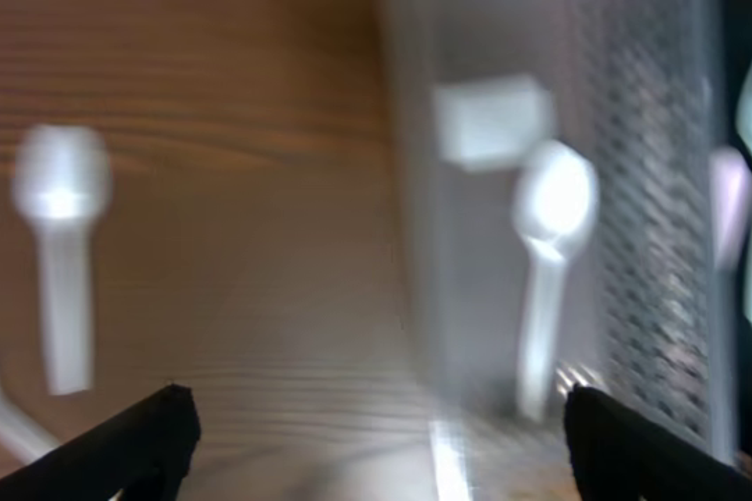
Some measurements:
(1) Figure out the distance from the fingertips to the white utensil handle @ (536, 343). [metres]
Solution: 0.219
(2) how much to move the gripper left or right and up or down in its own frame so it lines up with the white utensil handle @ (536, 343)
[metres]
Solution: 0.103 right and 0.106 down
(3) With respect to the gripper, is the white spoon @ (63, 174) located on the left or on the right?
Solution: left
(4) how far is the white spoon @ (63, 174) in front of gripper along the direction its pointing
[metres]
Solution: 0.199
